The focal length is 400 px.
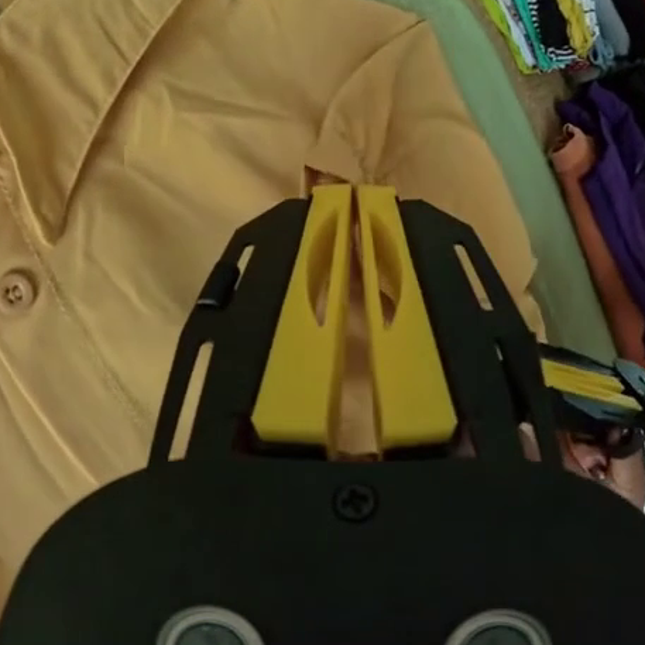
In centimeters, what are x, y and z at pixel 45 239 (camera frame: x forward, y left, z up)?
(11.8, 9.6, 2.2)

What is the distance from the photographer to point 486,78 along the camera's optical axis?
1.169ft

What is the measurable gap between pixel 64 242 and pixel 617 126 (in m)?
0.724

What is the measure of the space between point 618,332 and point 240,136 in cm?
60.1

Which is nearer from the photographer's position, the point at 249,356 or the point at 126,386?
the point at 249,356

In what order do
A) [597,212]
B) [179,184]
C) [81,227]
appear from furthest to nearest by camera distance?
[597,212] > [179,184] > [81,227]

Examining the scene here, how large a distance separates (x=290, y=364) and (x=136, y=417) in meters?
0.103

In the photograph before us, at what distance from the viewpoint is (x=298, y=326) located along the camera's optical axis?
8.4cm

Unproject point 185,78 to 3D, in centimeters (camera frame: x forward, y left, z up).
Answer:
(15.4, 6.7, 10.8)

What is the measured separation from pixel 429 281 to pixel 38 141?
0.455ft

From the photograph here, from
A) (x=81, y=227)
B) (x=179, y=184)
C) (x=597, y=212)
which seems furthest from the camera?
(x=597, y=212)

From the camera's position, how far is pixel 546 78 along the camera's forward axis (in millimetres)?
527

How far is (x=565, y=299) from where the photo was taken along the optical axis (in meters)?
0.431

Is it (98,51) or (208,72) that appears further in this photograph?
(208,72)

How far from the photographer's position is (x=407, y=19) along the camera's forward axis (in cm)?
24.9

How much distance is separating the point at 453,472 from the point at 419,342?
29mm

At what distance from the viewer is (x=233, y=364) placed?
0.079 meters

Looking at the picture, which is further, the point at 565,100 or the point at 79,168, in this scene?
the point at 565,100

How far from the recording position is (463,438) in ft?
0.230

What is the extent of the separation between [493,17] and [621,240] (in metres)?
0.382

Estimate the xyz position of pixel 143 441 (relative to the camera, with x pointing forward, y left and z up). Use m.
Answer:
(0.152, 0.071, -0.050)

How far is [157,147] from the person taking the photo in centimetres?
15.1

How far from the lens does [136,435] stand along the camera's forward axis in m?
0.150
